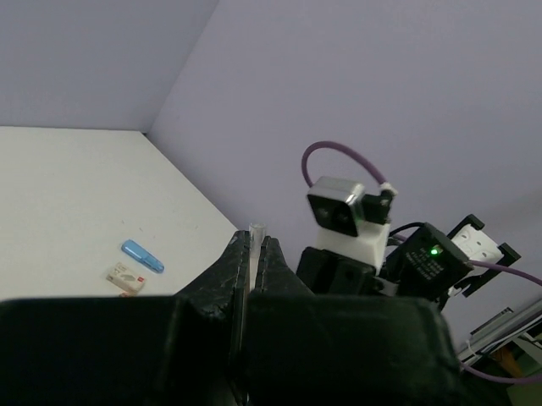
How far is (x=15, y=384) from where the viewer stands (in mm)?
29

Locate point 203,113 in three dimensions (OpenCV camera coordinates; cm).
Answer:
(-18.5, -25.4, 91.1)

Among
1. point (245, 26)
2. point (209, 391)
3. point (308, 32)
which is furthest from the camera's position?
point (245, 26)

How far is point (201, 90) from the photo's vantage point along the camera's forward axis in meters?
0.899

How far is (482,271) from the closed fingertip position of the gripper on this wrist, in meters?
0.490

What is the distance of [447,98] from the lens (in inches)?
26.27

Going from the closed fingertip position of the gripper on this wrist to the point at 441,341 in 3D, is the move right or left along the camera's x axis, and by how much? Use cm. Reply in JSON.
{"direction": "right", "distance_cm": 2.2}

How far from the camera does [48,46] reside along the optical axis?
61.4 cm

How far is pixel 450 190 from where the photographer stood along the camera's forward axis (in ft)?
2.288

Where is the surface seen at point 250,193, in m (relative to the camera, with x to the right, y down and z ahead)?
(-0.056, -0.035, 0.897)

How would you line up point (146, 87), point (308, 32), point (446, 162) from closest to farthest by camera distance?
point (446, 162)
point (308, 32)
point (146, 87)

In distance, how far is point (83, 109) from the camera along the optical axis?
77.5 cm

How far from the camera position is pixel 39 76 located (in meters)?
0.642

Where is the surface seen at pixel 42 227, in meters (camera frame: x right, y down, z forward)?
(-0.364, 0.035, 0.525)

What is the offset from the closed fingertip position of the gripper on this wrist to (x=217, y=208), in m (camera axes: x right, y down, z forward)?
(-0.147, -0.010, 0.796)

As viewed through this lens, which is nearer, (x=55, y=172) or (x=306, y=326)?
(x=306, y=326)

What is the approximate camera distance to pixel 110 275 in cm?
52.2

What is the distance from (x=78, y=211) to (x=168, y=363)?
2.130 ft

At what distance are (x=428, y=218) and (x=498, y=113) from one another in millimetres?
243

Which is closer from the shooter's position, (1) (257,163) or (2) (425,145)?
(2) (425,145)

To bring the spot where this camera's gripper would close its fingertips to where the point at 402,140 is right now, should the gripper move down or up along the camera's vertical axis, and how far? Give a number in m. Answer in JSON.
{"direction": "up", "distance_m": 0.159}

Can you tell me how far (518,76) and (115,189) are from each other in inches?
32.34

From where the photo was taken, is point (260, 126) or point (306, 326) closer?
point (306, 326)

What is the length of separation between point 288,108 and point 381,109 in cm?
21.9

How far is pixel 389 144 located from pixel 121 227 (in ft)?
1.910

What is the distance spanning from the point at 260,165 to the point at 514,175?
1.820 feet

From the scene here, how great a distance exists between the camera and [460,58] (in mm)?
645
